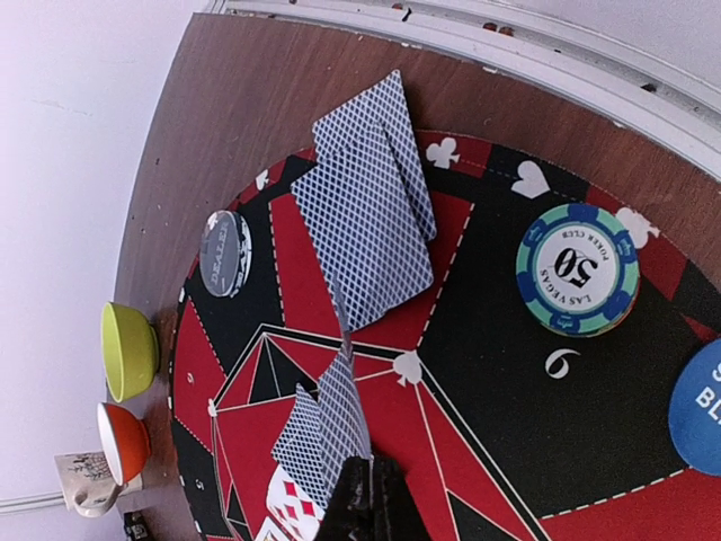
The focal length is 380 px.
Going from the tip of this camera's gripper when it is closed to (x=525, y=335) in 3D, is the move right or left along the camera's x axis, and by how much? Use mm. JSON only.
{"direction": "right", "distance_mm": 57}

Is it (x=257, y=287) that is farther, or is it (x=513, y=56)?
(x=257, y=287)

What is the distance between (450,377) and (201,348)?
0.225 meters

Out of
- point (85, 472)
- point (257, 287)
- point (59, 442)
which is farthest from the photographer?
point (59, 442)

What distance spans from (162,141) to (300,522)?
40.6cm

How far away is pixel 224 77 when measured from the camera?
0.956ft

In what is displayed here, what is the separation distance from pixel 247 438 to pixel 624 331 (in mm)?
245

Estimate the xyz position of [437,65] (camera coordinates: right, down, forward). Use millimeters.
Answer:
(33, -92, 158)

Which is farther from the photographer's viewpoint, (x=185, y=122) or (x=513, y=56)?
(x=185, y=122)

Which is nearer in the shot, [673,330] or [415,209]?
[673,330]

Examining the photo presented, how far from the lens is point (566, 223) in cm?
10.6

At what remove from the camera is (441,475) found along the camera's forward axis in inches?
5.92

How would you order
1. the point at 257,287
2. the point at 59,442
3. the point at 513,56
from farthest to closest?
the point at 59,442 > the point at 257,287 > the point at 513,56

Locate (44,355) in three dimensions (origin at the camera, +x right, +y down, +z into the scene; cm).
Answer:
(-56.0, 15.4, 49.2)

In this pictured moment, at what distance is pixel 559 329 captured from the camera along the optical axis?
107 millimetres

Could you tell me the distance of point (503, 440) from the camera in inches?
5.25

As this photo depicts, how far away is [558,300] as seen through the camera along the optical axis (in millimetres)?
108

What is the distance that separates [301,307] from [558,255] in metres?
0.141

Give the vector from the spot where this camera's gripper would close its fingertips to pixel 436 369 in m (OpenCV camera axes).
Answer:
(0.028, -0.012, 0.063)

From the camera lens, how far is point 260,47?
0.840 ft

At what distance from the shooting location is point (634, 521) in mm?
95

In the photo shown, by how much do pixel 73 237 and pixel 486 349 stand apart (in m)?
0.558

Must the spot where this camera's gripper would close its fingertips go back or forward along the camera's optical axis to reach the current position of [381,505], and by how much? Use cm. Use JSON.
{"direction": "back", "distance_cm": 2.3}

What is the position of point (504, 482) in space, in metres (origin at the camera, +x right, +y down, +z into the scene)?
(0.056, 0.087, 0.131)

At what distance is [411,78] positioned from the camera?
167 mm

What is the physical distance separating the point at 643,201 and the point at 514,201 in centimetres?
4.9

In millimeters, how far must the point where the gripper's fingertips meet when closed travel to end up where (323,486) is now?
127
